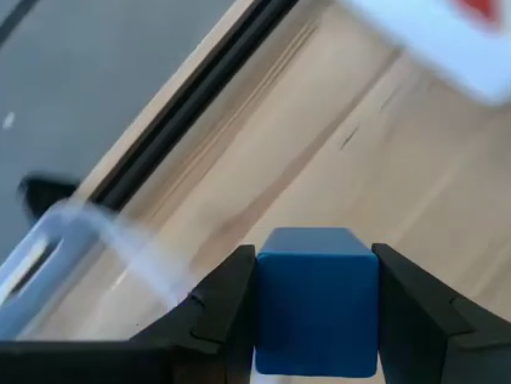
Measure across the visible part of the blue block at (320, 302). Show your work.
Physical size ~ 2.7 cm
Edges: (259, 301), (378, 303)
Apparent size = sqrt((378 - 259)**2 + (303 - 301)**2) = 119 px
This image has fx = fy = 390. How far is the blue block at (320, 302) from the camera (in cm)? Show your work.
Depth = focal length * physical size / apparent size = 390 * 2.7 / 119 = 8.8 cm
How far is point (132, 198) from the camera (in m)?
0.327
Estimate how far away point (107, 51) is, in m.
1.375
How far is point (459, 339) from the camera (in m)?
0.061
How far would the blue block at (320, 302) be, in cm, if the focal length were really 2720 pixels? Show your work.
Depth = focal length * physical size / apparent size = 2720 * 2.7 / 119 = 61.7 cm
